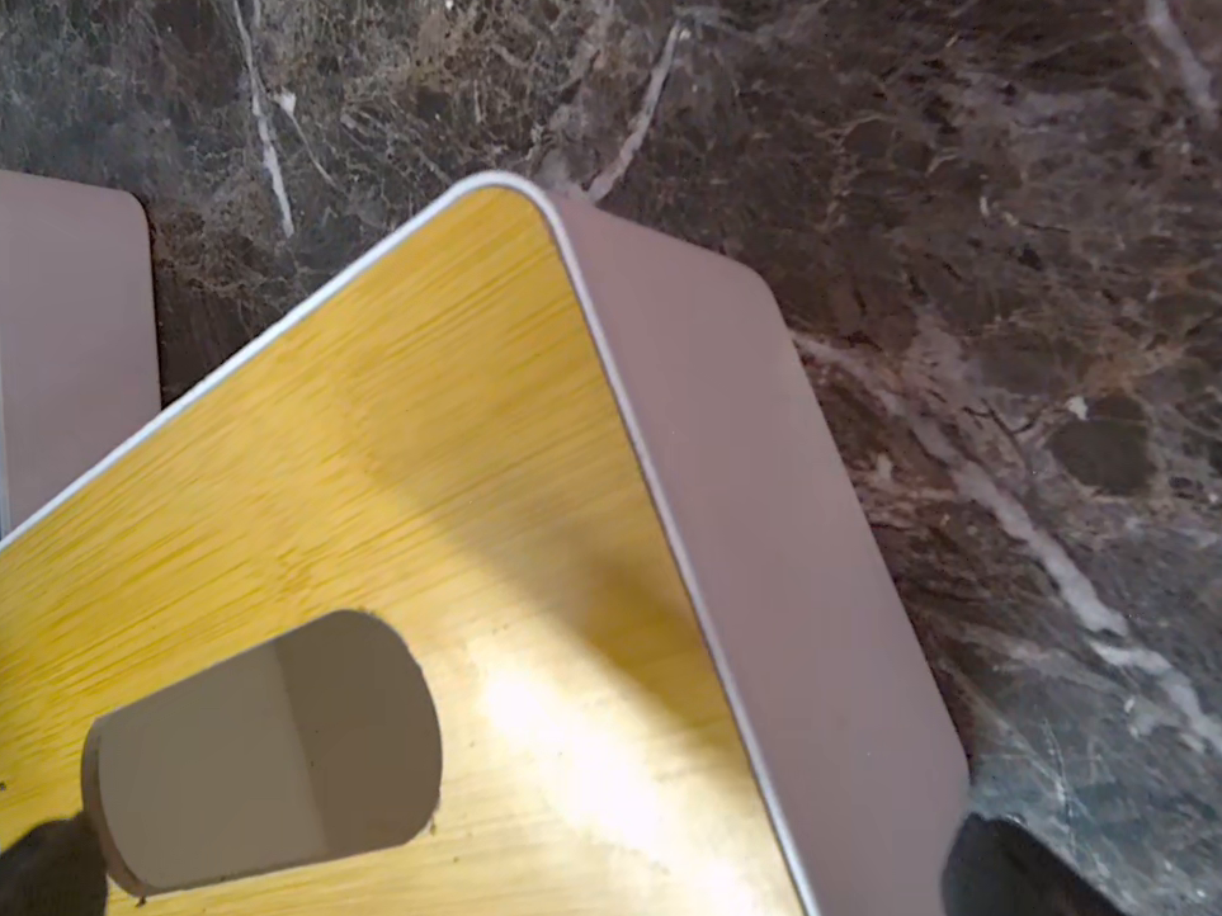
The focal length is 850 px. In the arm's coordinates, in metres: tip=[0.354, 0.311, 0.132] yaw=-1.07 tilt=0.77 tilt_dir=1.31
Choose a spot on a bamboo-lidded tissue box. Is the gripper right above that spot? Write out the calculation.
Bamboo-lidded tissue box: pixel (454, 657)
Where the gripper would land: (616, 791)
Error right in the image ≈ -0.026 m
Error up in the image ≈ 0.012 m
Image right, in the arm's axes = (cos(yaw), sin(yaw)) = (cos(-1.07), sin(-1.07)) = (0.480, -0.877)
Image up, in the arm's axes = (-sin(yaw), cos(yaw)) = (0.877, 0.480)
Move = error right × image right + error up × image up = -0.026 × (0.480, -0.877) + 0.012 × (0.877, 0.480) = (-0.002, 0.029) m
New position = tip + move = (0.354, 0.311) + (-0.002, 0.029) = (0.352, 0.340) m
Length of the move = √((-0.002)² + 0.029²) = 0.029 m
Lined up (within 0.02 m)? 0.029 ≥ 0.02, so no
